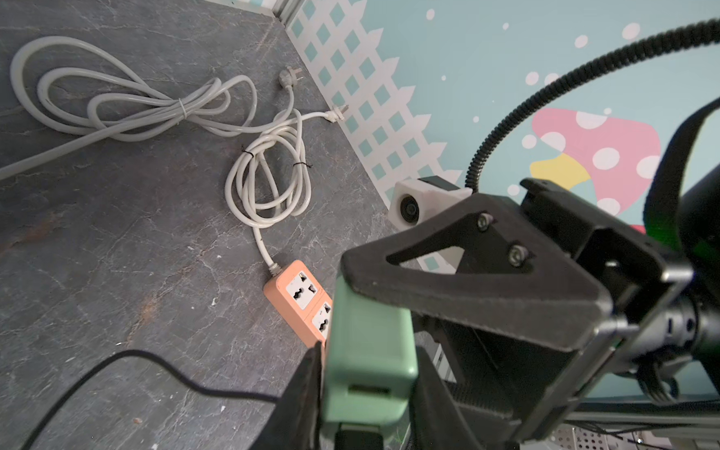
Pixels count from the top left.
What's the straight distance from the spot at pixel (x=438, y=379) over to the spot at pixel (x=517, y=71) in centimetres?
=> Around 50.5 centimetres.
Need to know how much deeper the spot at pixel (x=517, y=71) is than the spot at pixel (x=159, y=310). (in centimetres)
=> Around 17.0 centimetres.
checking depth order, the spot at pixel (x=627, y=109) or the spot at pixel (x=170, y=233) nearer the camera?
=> The spot at pixel (x=170, y=233).
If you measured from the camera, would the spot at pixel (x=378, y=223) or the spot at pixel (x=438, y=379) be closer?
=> The spot at pixel (x=438, y=379).
